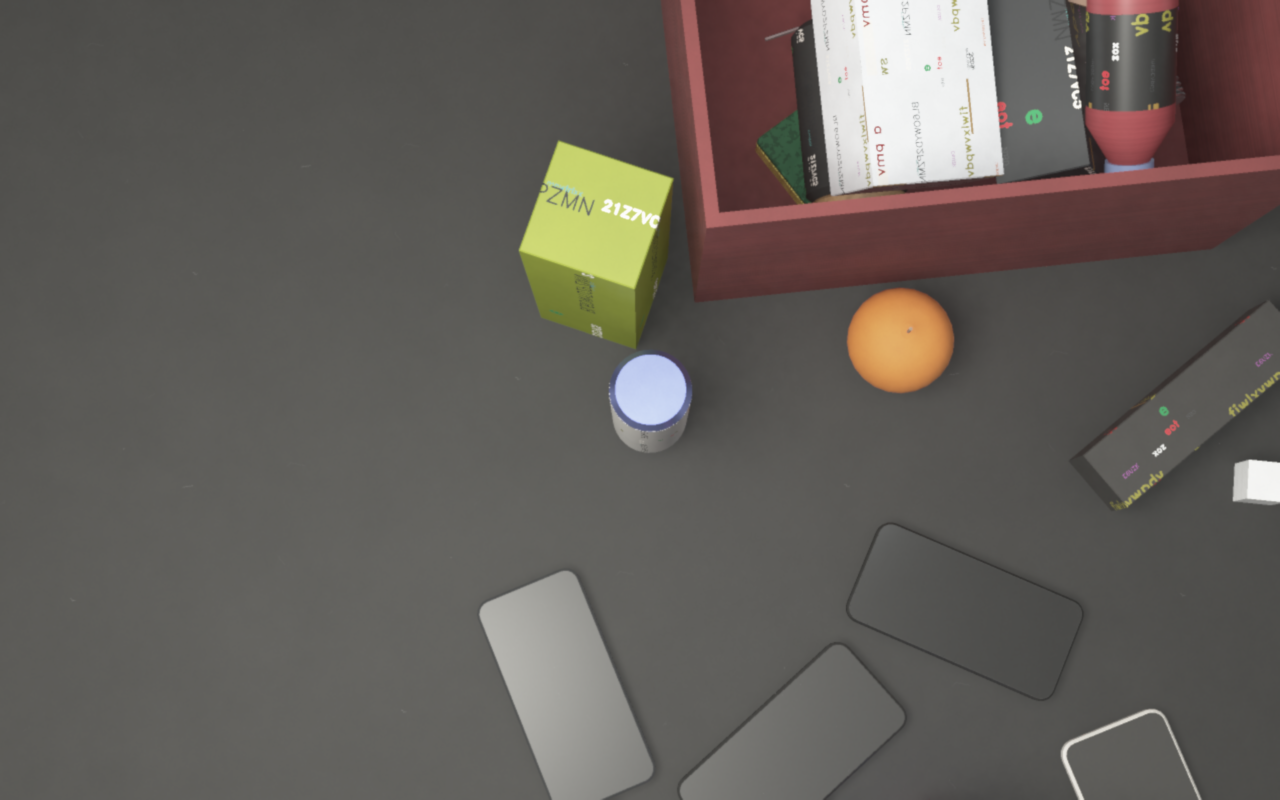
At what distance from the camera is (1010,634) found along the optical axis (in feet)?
3.643

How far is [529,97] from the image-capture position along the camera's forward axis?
1174 millimetres

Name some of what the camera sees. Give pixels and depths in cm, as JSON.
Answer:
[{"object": "can", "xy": [650, 400], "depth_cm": 100.7}, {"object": "bottle", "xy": [1130, 78], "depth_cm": 96.3}]

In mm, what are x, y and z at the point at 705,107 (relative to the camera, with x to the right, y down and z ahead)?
(39, -174, 945)

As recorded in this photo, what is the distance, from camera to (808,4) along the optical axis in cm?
118.1

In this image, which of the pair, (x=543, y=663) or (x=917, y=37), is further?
(x=543, y=663)

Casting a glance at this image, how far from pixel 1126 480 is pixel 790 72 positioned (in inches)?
15.01

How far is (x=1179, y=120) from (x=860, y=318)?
0.295 meters

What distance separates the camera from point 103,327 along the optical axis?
45.30 inches

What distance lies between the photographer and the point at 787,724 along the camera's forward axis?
3.616ft

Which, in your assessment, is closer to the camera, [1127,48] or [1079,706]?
[1127,48]

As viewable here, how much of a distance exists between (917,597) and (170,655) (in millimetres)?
528

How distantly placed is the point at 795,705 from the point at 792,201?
36.2 centimetres

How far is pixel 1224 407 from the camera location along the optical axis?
1101 millimetres

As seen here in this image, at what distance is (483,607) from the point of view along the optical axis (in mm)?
1114

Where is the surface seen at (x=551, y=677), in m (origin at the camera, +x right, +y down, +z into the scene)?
(-0.062, 0.194, 1.107)

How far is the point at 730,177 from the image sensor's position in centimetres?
116.2
